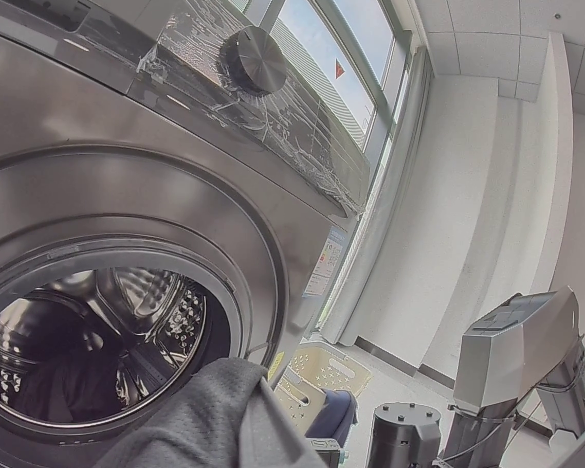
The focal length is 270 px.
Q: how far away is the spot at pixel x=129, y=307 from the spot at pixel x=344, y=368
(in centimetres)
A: 81
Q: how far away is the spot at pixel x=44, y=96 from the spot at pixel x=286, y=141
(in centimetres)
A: 20
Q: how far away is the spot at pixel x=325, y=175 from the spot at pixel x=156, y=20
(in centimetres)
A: 24
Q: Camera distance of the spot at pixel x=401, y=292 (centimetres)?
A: 220
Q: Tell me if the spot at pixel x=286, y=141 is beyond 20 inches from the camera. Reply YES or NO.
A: NO
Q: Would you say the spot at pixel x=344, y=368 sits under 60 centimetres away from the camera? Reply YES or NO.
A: NO
